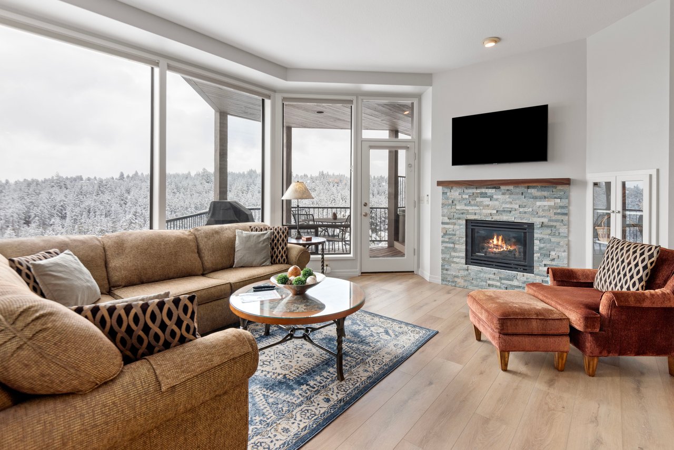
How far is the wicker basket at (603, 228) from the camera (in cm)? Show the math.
Opposite edges: (606, 214), (606, 243)
Physical size across the view ≈ 30.7 cm
Size in the image = 243 − 214 = 29 px
Focal length ≈ 340 px
Distance from the camera = focal length × physical size / size in the image = 340 × 30.7 / 29 = 359.9 cm
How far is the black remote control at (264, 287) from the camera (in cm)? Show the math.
Opposite edges: (252, 288), (275, 286)
Physical size across the view ≈ 18.7 cm
Size in the image = √((275 − 252)² + (288 − 286)²) = 23 px
Distance from the camera = focal length × physical size / size in the image = 340 × 18.7 / 23 = 276.4 cm
